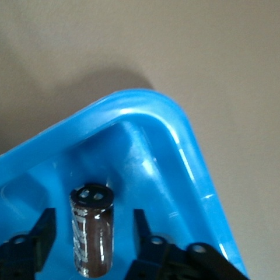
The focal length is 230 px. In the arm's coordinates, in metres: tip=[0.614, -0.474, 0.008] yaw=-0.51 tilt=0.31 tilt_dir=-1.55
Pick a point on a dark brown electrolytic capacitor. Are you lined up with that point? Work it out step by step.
Dark brown electrolytic capacitor: pixel (91, 233)
Spot straight below the gripper: (93, 227)
Gap right in the image ≈ -0.003 m
Gap up in the image ≈ 0.007 m (as if seen from straight overhead; perspective puts the point's pixel below the landing spot)
Image right, in the arm's axes = (cos(yaw), sin(yaw)) = (cos(-0.51), sin(-0.51)) = (0.873, -0.488)
Image up, in the arm's axes = (-sin(yaw), cos(yaw)) = (0.488, 0.873)
Move = gap right * image right + gap up * image up = -0.003 * (0.873, -0.488) + 0.007 * (0.488, 0.873) = (0.001, 0.008) m
Goal = tip + move = (0.614, -0.474) + (0.001, 0.008) = (0.615, -0.466) m
Length of the move = sqrt(0.001^2 + 0.008^2) = 0.008 m
Lined up (within 0.02 m)? 0.008 < 0.02, so yes
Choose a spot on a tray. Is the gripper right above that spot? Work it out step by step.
Tray: pixel (112, 111)
Spot straight below the gripper: (93, 227)
Gap right in the image ≈ 0.011 m
Gap up in the image ≈ 0.090 m
Image right, in the arm's axes = (cos(yaw), sin(yaw)) = (cos(-0.51), sin(-0.51)) = (0.873, -0.488)
Image up, in the arm's axes = (-sin(yaw), cos(yaw)) = (0.488, 0.873)
Move = gap right * image right + gap up * image up = 0.011 * (0.873, -0.488) + 0.090 * (0.488, 0.873) = (0.054, 0.073) m
Goal = tip + move = (0.614, -0.474) + (0.054, 0.073) = (0.668, -0.401) m
Length of the move = sqrt(0.054^2 + 0.073^2) = 0.091 m
Lined up (within 0.02 m)? 0.091 >= 0.02, so no
